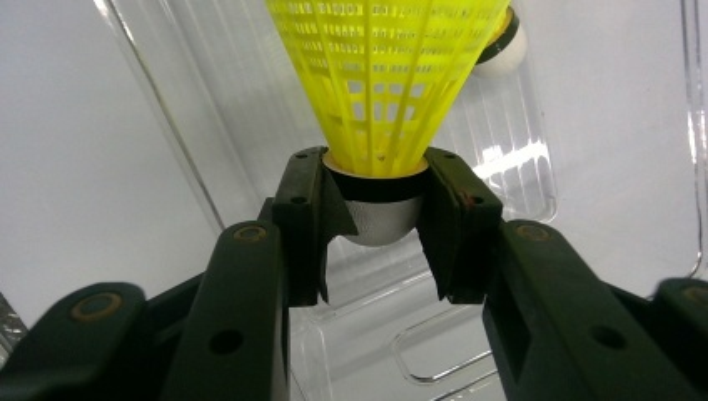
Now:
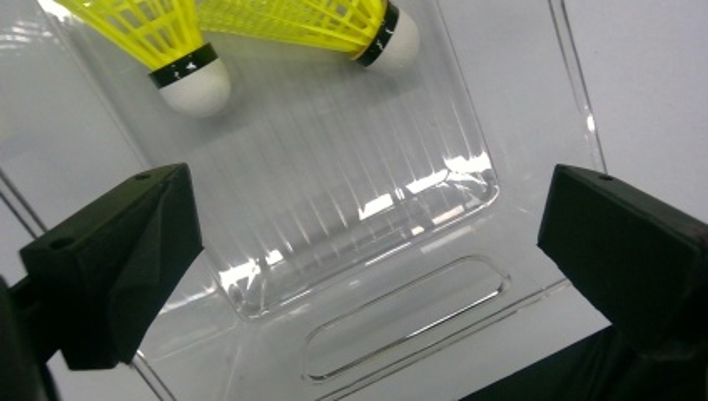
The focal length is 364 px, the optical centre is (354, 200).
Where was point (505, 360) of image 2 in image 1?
hidden
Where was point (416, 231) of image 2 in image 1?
hidden
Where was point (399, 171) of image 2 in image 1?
hidden
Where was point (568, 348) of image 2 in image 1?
hidden
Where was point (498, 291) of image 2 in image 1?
hidden
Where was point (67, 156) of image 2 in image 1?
[157, 145]
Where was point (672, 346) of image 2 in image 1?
on the gripper
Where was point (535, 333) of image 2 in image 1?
hidden
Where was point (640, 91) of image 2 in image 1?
[679, 126]
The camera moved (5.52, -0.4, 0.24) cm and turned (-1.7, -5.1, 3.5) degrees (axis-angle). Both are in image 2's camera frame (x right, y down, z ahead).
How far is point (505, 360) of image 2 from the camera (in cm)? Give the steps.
In image 1: hidden, so can't triangulate
Depth by eye ≈ 22.5 cm
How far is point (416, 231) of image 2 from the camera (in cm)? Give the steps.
In image 1: hidden, so can't triangulate
Depth by eye ≈ 19.4 cm
